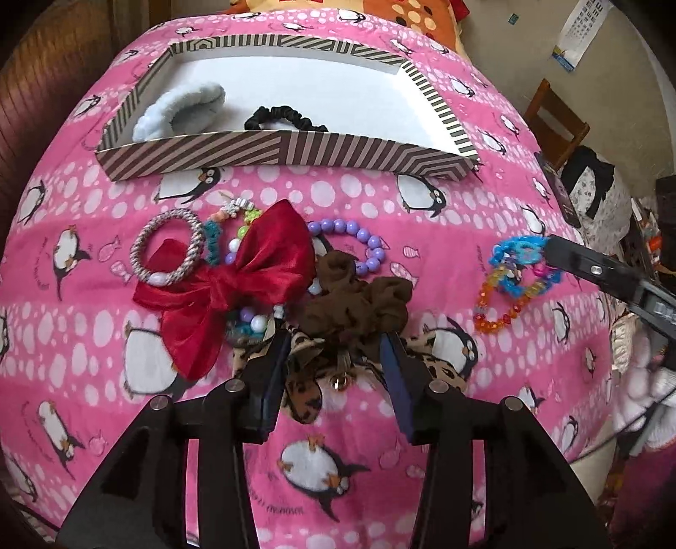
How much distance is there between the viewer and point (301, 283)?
12.3 cm

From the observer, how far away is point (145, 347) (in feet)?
0.389

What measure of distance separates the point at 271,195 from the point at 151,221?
8.7 cm

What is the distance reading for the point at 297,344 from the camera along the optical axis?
0.112m

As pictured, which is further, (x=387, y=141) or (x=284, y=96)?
(x=284, y=96)

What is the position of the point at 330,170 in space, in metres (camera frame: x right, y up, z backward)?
(-0.003, 0.084, -0.195)

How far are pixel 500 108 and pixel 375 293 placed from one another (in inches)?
20.01

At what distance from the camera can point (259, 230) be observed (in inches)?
5.18

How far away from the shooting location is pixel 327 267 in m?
0.132

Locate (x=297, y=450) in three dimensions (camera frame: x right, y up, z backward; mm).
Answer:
(-21, -98, -122)

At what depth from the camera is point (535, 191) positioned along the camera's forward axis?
29.8 centimetres

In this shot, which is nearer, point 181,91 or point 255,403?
point 255,403

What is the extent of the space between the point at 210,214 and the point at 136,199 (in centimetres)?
6.8

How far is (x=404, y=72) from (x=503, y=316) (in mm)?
340

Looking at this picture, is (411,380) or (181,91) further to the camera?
(181,91)

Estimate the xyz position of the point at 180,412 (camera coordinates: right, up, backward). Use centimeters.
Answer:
(-5.0, -4.4, -6.6)

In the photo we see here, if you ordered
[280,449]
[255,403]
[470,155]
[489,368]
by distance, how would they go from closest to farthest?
[255,403] → [280,449] → [489,368] → [470,155]

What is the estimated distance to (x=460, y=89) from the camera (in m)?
0.331

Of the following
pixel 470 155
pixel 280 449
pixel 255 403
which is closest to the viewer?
pixel 255 403

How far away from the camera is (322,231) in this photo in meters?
0.172

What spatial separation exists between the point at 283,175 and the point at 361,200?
0.063 m

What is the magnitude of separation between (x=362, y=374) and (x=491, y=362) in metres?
0.111

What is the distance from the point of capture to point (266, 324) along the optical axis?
135 mm
